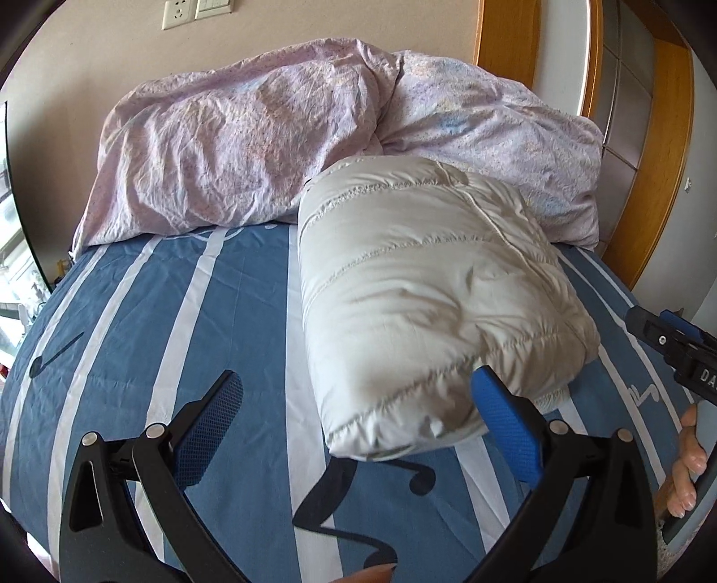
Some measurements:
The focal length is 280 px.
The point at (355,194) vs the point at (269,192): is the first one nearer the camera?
yes
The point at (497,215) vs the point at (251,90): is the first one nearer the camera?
yes
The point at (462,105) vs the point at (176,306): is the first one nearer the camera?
no
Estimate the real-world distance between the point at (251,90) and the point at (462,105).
34.9 cm
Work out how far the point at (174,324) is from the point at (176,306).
2.9 cm
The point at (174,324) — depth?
25.4 cm
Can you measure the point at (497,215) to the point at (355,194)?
13.5 cm
